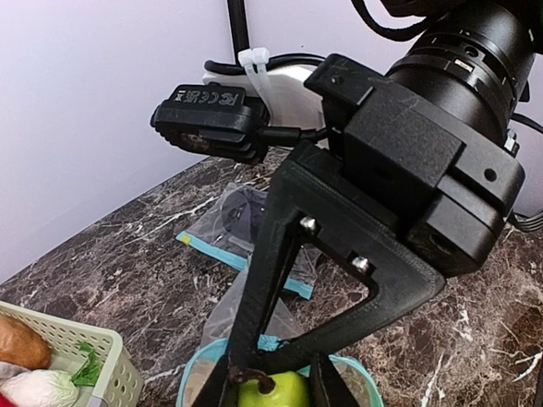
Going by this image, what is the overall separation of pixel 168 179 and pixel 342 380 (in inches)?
25.02

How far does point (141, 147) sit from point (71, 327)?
1.476 ft

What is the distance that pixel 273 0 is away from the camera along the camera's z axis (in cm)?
61.8

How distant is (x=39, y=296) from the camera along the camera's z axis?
38.1cm

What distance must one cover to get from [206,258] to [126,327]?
148 millimetres

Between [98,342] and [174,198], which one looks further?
[174,198]

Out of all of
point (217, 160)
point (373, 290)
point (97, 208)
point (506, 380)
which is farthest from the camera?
point (217, 160)

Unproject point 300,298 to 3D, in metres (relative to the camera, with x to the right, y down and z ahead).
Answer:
(0.034, 0.112, 0.361)

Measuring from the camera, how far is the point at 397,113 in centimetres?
7.1

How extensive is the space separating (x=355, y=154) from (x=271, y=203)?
0.120ft

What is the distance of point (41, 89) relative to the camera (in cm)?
42.0

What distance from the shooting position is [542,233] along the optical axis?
1.243 ft

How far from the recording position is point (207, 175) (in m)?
0.649

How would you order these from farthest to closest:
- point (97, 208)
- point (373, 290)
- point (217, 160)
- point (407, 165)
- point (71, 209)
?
point (217, 160) > point (97, 208) > point (71, 209) > point (373, 290) > point (407, 165)

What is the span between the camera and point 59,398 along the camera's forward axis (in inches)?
8.60

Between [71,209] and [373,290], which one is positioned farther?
[71,209]

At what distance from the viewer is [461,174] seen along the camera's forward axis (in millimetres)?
64

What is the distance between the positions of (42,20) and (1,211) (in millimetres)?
340

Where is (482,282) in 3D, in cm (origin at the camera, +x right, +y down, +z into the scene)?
(26.9, 10.1, 33.3)

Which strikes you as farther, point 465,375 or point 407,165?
point 465,375

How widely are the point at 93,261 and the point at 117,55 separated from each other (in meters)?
0.382

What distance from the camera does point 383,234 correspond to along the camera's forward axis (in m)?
0.089

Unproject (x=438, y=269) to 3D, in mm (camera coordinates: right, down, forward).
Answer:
(49, 20, 84)
